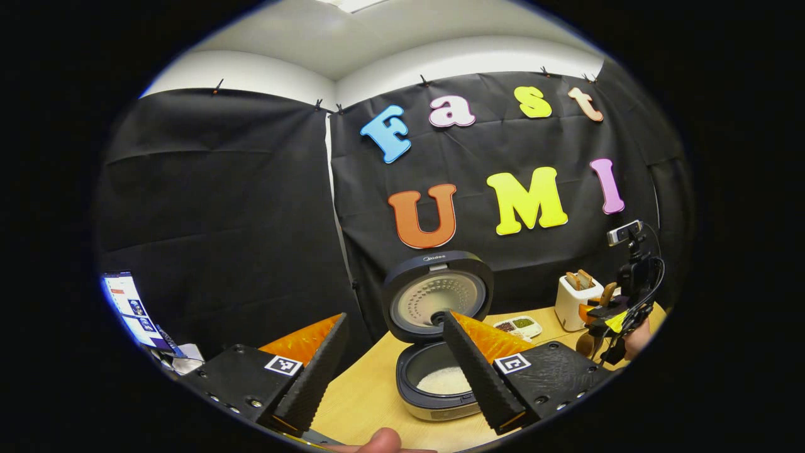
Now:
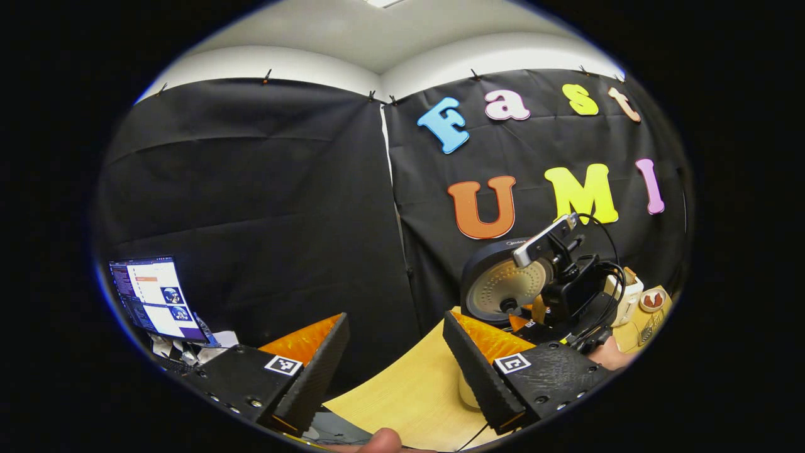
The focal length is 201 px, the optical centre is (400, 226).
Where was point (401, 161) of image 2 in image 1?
[343, 172]
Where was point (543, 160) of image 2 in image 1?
[486, 166]
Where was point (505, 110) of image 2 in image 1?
[450, 116]
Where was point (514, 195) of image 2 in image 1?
[455, 203]
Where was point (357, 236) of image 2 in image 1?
[298, 249]
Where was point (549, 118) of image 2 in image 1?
[495, 123]
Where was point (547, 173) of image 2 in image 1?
[489, 180]
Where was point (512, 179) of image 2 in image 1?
[453, 187]
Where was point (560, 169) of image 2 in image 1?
[503, 174]
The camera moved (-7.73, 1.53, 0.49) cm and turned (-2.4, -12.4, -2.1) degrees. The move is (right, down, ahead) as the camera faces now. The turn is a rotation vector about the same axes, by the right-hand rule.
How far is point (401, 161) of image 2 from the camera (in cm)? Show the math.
In image 1: (343, 172)
Lens distortion: too large to triangulate
Depth by eye ≈ 103.6 cm
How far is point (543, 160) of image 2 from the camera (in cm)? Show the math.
In image 1: (486, 166)
Lens distortion: too large to triangulate
Depth by eye ≈ 67.0 cm
